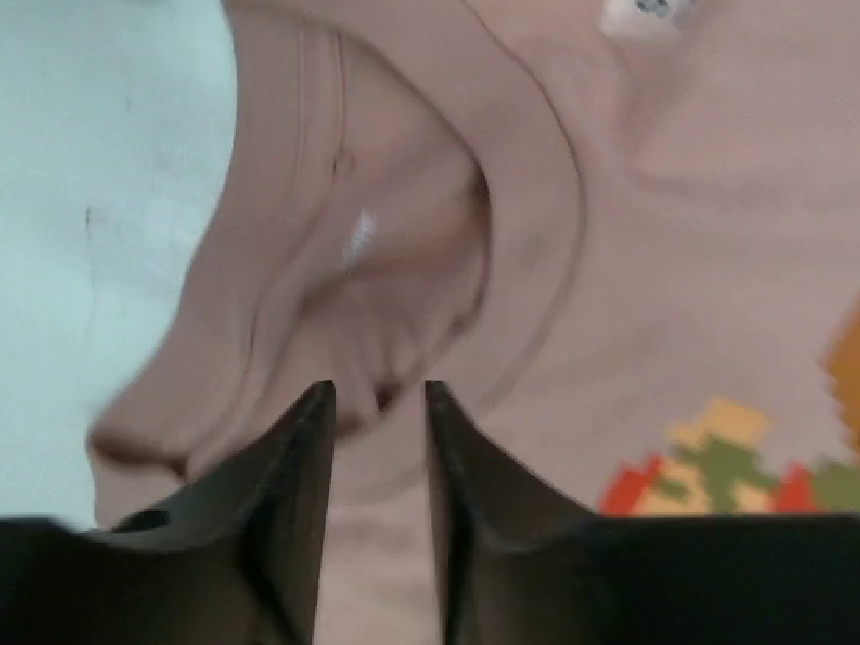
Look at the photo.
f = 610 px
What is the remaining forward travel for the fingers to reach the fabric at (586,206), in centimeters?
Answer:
Approx. 4.6 cm
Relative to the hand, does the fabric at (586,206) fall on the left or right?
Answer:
Right
